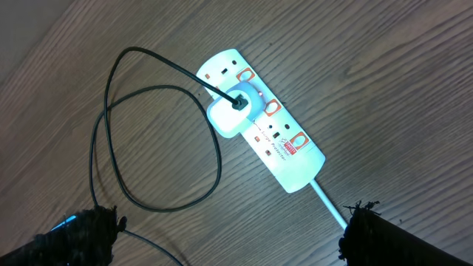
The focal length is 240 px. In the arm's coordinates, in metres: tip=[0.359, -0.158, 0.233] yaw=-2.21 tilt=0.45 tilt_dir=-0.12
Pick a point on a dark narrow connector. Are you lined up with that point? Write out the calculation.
Dark narrow connector: at (239, 106)
Spot straight below the gripper: (274, 153)
Offset right in the picture ≈ -0.037 m
Offset up in the picture ≈ 0.056 m
Picture right, in the arm's axes = (cos(yaw), sin(yaw)) = (cos(-2.21), sin(-2.21)) = (-0.597, -0.803)
Picture up, in the arm's axes = (-sin(yaw), cos(yaw)) = (0.803, -0.597)
Move = offset right · picture right + offset up · picture up = -0.037 · (-0.597, -0.803) + 0.056 · (0.803, -0.597) = (0.067, -0.004) m
Goal = tip + move = (0.359, -0.158) + (0.067, -0.004) = (0.426, -0.162) m
Distance to move = √(0.067² + (-0.004)²) = 0.067 m
Lined up (within 0.02 m)? 0.067 ≥ 0.02, so no
